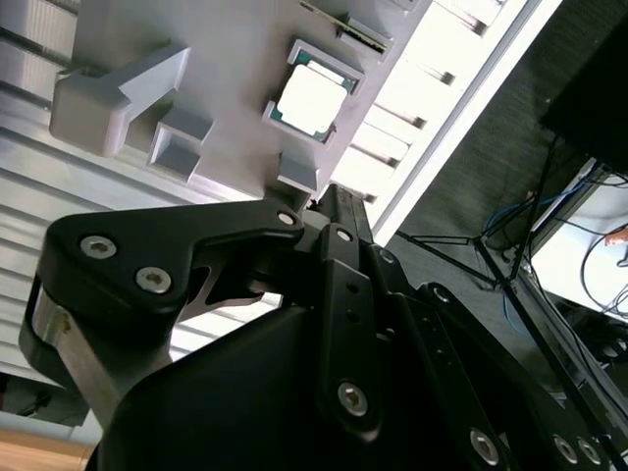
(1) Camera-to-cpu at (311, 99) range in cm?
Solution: 29.0 cm
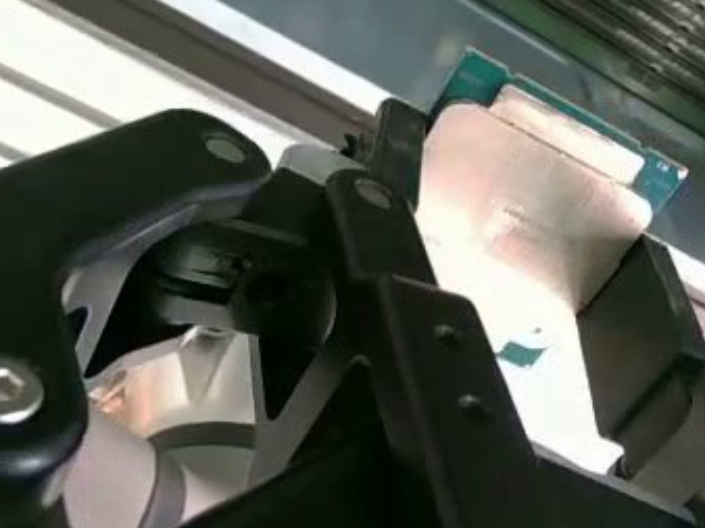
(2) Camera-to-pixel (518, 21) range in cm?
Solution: 32.4 cm
